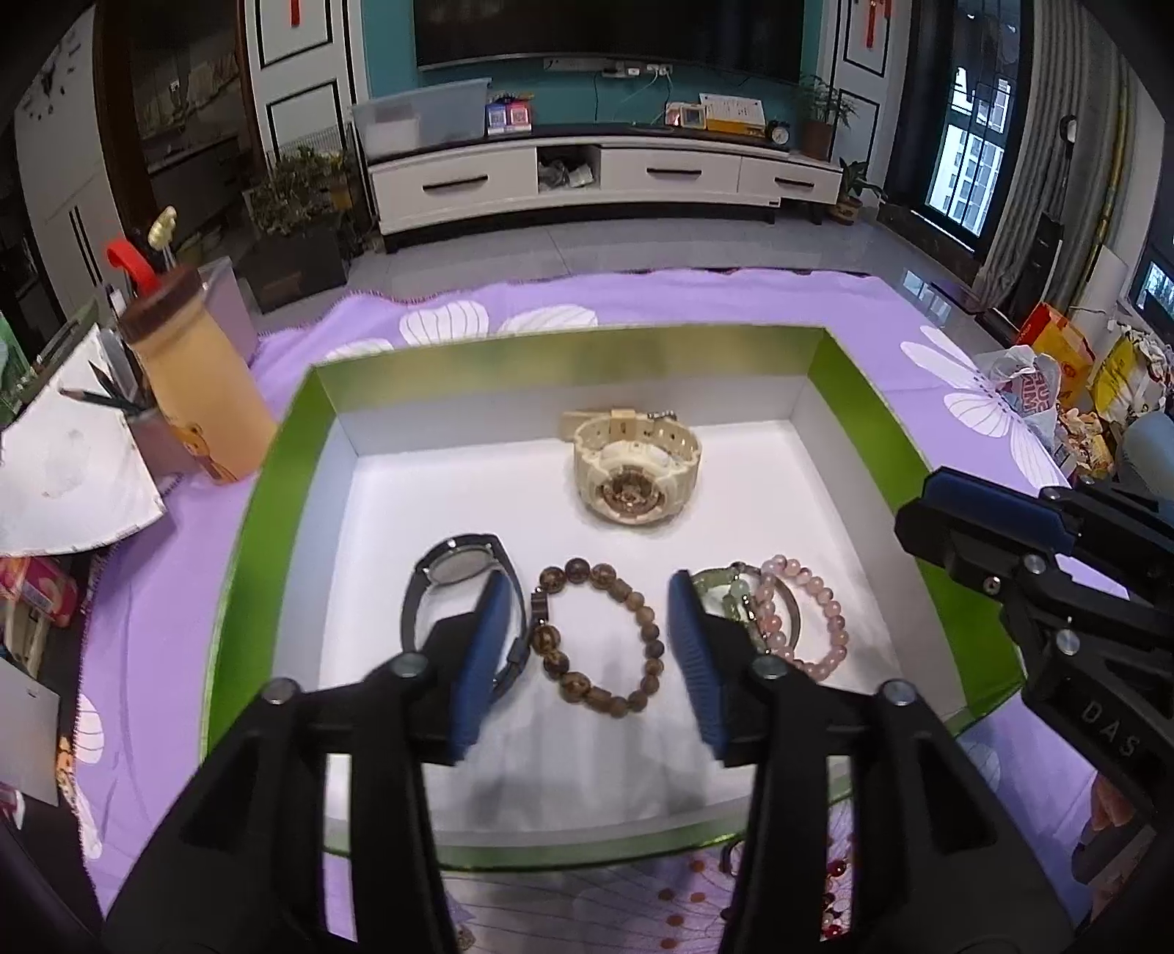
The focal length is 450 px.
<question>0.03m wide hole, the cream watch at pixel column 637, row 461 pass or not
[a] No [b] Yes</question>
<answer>a</answer>
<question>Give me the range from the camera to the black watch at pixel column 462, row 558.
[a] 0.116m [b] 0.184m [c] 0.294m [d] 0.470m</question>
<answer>b</answer>
